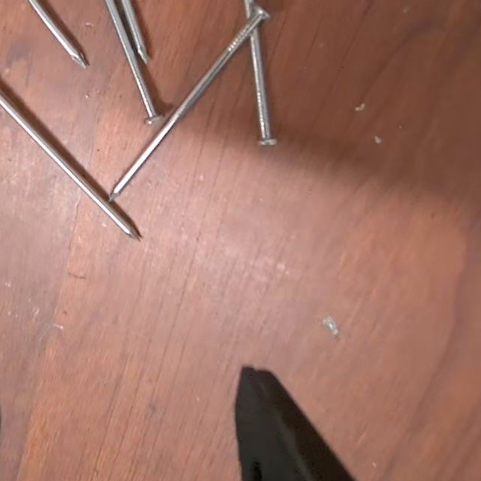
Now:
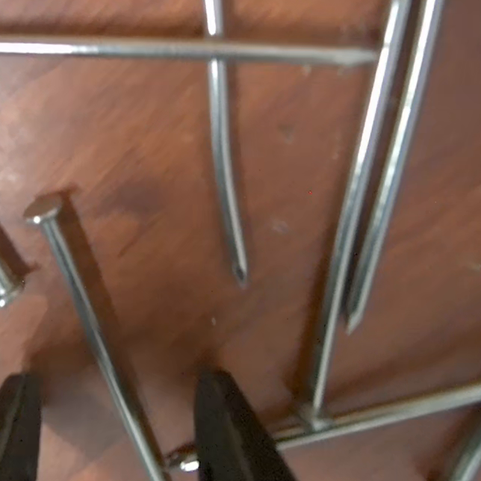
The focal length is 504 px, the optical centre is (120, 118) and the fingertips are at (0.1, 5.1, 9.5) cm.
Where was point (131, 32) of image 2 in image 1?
out of view
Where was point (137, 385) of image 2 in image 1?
[72, 156]
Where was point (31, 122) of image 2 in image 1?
out of view
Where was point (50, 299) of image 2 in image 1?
[10, 128]
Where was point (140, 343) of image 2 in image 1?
[61, 129]
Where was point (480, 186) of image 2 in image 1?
out of view
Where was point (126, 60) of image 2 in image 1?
out of view
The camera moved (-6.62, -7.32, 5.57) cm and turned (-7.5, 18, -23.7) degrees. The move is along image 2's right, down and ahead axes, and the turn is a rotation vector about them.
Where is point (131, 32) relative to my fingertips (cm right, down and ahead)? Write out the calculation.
Match in image 1: out of view, so can't triangulate
Depth ≈ 7.6 cm
Right of the camera = (x - centre x) × depth / focal length = (131 - 120) × 7.6 / 504 = 0.2 cm
Down from the camera = (y - centre y) × depth / focal length = (32 - 118) × 7.6 / 504 = -1.3 cm
From the fingertips = (right, down, depth) - fingertips = (0.2, -1.3, 7.6) - (0.1, 5.1, 9.5) = (0.1, -6.4, -1.9) cm
Between the fingers? no
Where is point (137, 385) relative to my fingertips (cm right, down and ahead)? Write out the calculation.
Match in image 1: (72, 156)
Lens distortion: small
Corrected for the turn = (72, 156) rotated by (7.5, -18, 23.7) degrees = (-93, 33)
Shift in y = 33 - 385 = -352 px
Pixels from centre = 33 - 118 = -85 px
Depth = (focal length × move down - pixels from centre × move ahead) / shift = (504 × (-7.32) - (-85) × 5.57) / (-352) = (-3689.28 - (-473.45)) / (-352) = -3215.83 / (-352) = 9.1 cm
Right of the camera ≈ 0.3 cm
Down from the camera ≈ 4.5 cm
From the fingertips = (right, down, depth) - fingertips = (0.3, 4.5, 9.1) - (0.1, 5.1, 9.5) = (0.2, -0.6, -0.4) cm
Between the fingers? yes
